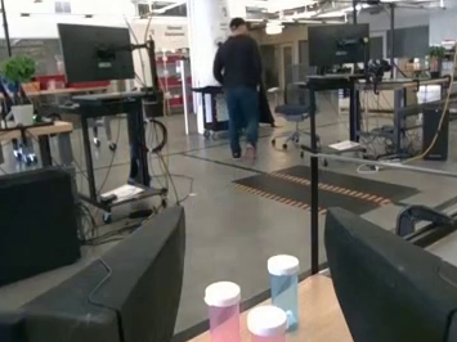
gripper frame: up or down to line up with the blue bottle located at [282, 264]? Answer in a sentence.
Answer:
To aim directly at the blue bottle located at [282, 264], the end effector must shift, in its own frame, down.
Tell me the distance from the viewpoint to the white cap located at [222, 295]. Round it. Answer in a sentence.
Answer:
From the viewpoint of this photo, the white cap located at [222, 295] is 0.32 meters away.
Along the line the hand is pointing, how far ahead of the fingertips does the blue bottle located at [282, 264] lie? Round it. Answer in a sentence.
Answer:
Along the tool axis, the blue bottle located at [282, 264] sits beyond the tool tip by 0.20 meters.
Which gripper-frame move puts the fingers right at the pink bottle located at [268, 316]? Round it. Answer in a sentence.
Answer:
My fingers reach the pink bottle located at [268, 316] once I move 0.02 meters to the right, 0.15 meters down and 0.13 meters forward.
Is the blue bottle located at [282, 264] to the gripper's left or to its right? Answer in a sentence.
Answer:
In the photo, the blue bottle located at [282, 264] is found to the right of the gripper.
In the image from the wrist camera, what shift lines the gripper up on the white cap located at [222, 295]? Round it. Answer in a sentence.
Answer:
Before approaching the white cap located at [222, 295], the arm must first move 0.01 meters to the left and 0.15 meters down.
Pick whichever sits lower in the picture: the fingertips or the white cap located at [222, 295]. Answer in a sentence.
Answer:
In the picture, the white cap located at [222, 295] appears lower than the fingertips.
